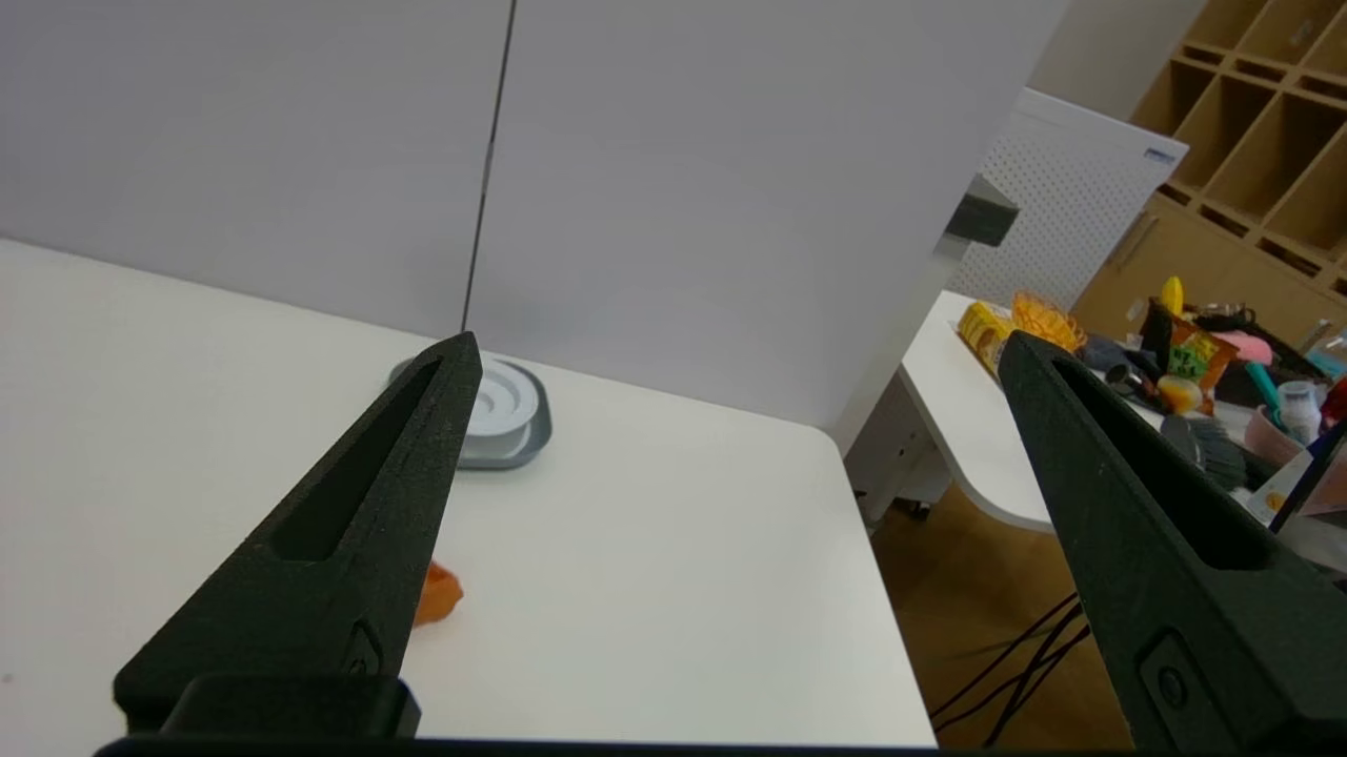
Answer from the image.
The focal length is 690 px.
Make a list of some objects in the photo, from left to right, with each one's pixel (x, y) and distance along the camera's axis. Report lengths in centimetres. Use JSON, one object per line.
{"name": "orange object", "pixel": [441, 590], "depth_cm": 41.2}
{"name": "white round lid", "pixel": [506, 400], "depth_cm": 57.2}
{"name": "gray tray", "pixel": [540, 425], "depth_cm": 58.2}
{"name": "yellow box", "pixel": [985, 327], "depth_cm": 102.6}
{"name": "orange object", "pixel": [1034, 314], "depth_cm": 111.3}
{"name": "white pegboard", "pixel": [1078, 178], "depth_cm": 132.3}
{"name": "orange object", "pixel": [1180, 395], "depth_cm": 106.7}
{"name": "orange snack bag", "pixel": [1197, 355], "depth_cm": 107.2}
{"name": "wooden cubby shelf", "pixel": [1255, 90], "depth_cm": 234.2}

